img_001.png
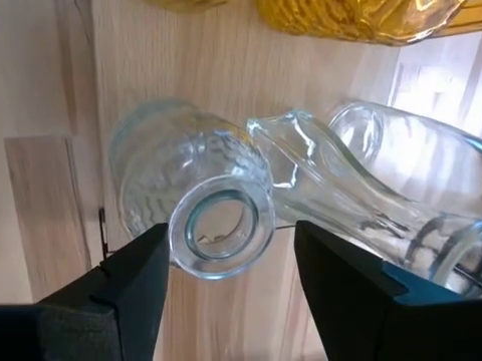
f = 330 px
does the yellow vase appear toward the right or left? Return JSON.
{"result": "right"}
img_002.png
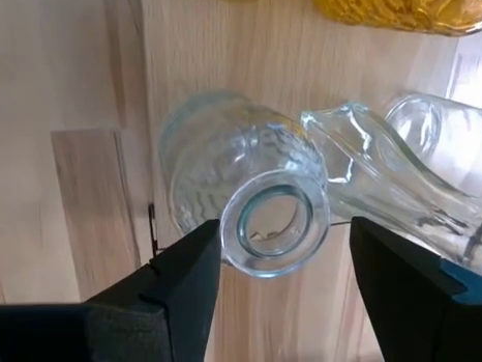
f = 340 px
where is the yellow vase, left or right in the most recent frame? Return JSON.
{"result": "right"}
